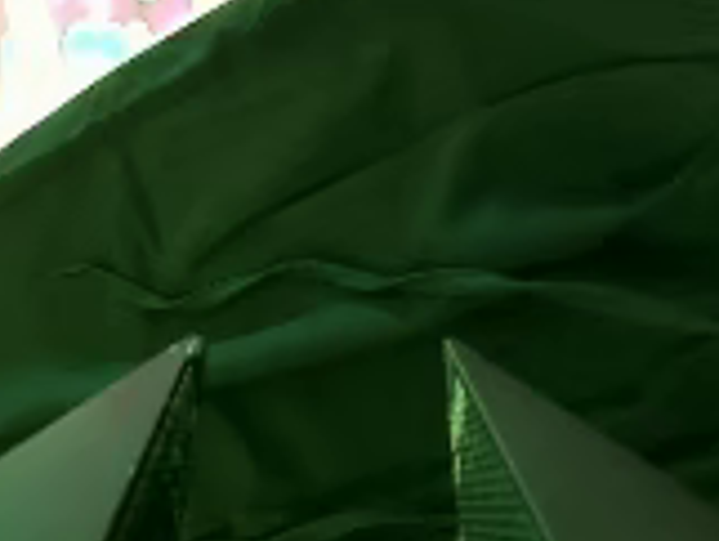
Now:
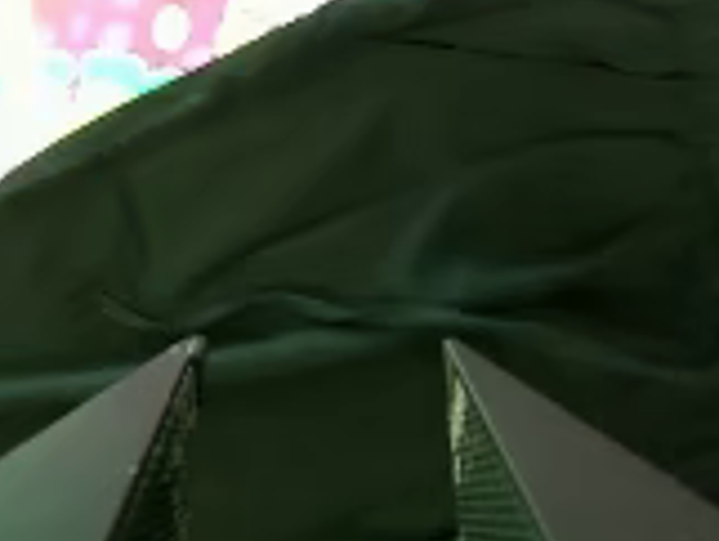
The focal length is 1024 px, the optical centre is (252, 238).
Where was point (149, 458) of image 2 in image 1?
on the gripper
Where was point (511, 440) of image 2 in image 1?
on the gripper
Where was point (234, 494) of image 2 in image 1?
[225, 468]
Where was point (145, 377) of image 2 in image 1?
on the gripper
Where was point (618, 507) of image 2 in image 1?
on the gripper
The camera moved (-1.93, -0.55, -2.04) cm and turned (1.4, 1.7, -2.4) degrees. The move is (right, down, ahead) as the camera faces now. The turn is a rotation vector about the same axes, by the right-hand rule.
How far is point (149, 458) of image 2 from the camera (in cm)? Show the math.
In image 1: it moves with the camera, so can't triangulate
Estimated depth ≈ 13.6 cm
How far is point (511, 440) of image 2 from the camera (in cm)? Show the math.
In image 1: it moves with the camera, so can't triangulate
Estimated depth ≈ 14.1 cm
